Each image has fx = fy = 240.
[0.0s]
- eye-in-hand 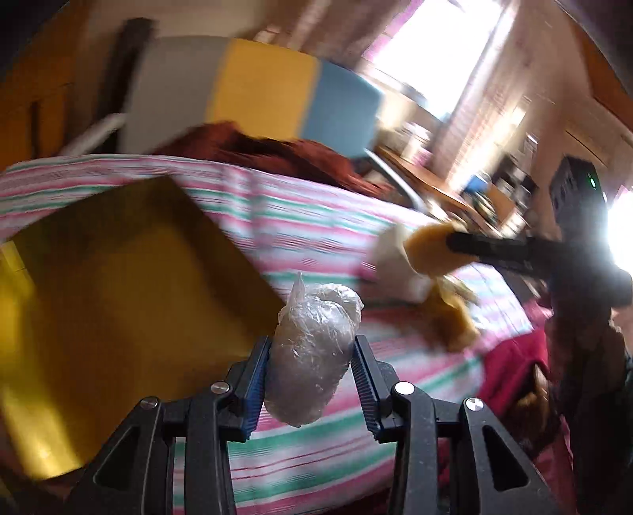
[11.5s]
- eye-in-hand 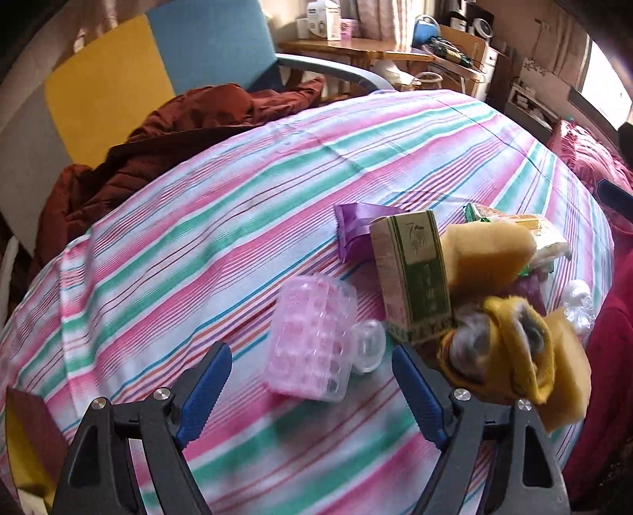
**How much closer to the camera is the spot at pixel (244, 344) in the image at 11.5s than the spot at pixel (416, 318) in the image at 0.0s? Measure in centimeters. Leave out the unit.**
19.4

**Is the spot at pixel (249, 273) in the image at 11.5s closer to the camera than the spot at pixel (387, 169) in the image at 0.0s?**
yes

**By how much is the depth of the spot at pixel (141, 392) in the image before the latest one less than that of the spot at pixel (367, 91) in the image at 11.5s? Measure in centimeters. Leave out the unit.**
31.1

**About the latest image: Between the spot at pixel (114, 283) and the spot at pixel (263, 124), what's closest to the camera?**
spot at pixel (114, 283)

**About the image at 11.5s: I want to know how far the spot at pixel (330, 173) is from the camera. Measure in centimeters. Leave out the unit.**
22.3

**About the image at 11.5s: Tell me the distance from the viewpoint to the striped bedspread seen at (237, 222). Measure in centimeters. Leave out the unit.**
19.5

